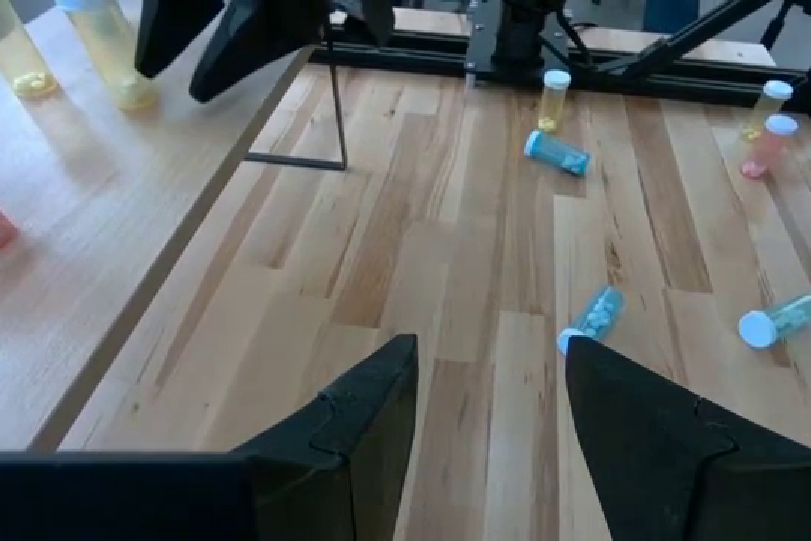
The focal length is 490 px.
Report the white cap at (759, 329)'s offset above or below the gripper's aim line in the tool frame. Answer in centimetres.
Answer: The gripper's vertical error to the white cap at (759, 329), expressed in its own frame, is 10.6 centimetres down.
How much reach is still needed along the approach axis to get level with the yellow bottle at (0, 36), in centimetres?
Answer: Looks like 19.6 centimetres.
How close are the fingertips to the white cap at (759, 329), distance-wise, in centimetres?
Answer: Looks like 32.9 centimetres.
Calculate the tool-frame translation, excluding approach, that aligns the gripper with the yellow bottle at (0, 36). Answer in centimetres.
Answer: The gripper should go 26.1 centimetres to the left and 8.7 centimetres up.
